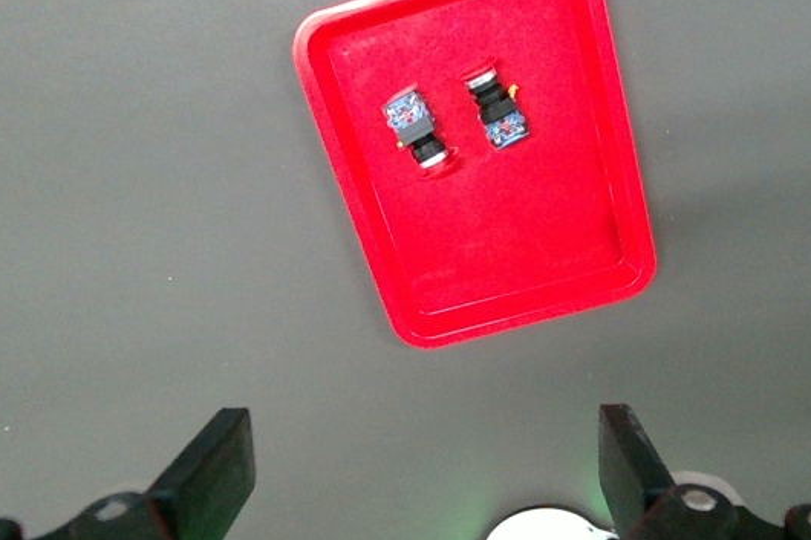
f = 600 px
How far left or right should I steer the arm to line up with the shallow red plastic tray at (530, 233)?
1) left by 2.8 inches
2) right by 2.8 inches
=> 2
Work out whether, in its camera frame, the gripper shifts up or down to point straight at the shallow red plastic tray at (530, 233).
1) down
2) up
=> 2
What's the along-axis gap between the gripper tips and the shallow red plastic tray at (530, 233)?
1) 28.1 inches
2) 16.3 inches
=> 2
